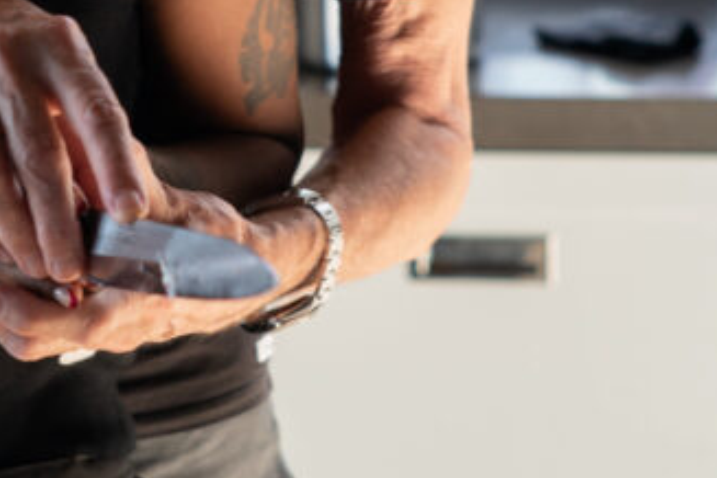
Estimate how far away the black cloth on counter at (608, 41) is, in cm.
248.0
